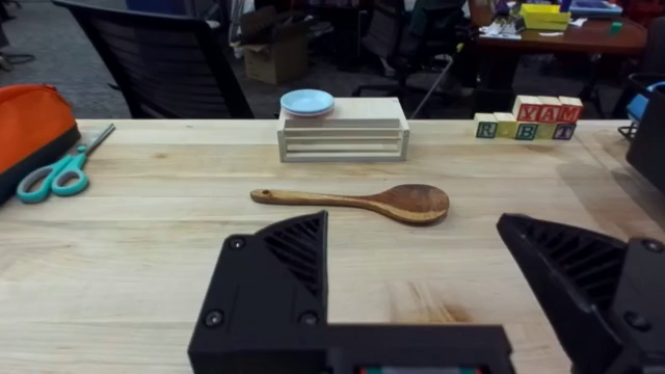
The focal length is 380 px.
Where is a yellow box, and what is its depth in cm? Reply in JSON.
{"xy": [546, 16], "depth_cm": 150.1}
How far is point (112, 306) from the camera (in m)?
0.347
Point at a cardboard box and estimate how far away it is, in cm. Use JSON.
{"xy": [276, 52], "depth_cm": 295.1}
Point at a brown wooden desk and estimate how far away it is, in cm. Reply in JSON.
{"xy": [566, 38], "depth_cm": 146.7}
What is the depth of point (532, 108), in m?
0.577
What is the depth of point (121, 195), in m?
0.483
